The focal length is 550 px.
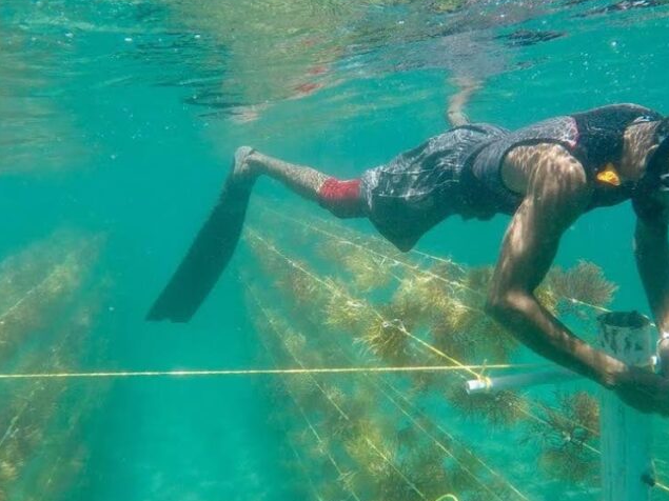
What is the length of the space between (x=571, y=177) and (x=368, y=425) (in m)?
5.26

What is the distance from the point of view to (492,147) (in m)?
3.85

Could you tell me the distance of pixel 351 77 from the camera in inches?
805

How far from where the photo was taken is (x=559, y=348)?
273cm

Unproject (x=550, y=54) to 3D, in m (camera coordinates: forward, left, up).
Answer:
(19.59, -8.03, 7.27)

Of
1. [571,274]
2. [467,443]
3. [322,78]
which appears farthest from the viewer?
[322,78]

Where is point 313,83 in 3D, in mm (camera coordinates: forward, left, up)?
(20981, 714, 6340)

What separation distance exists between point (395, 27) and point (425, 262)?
8902 mm

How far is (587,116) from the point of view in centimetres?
344

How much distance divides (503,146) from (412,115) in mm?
31136

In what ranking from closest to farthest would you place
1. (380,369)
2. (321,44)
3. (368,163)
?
1. (380,369)
2. (321,44)
3. (368,163)

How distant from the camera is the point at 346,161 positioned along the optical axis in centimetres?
6915

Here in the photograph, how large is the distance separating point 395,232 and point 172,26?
9790 millimetres

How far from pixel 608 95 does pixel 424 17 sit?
1006 inches

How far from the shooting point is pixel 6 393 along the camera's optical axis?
10517mm

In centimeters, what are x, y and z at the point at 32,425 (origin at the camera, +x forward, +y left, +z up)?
(930, 482, -283)

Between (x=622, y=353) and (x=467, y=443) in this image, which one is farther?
(x=467, y=443)

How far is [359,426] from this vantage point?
24.1 ft

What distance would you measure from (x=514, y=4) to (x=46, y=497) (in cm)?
1415

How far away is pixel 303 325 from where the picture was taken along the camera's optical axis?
12173mm

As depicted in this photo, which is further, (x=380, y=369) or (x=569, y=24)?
(x=569, y=24)

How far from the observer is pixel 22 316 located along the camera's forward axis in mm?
12008

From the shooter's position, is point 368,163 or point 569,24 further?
point 368,163
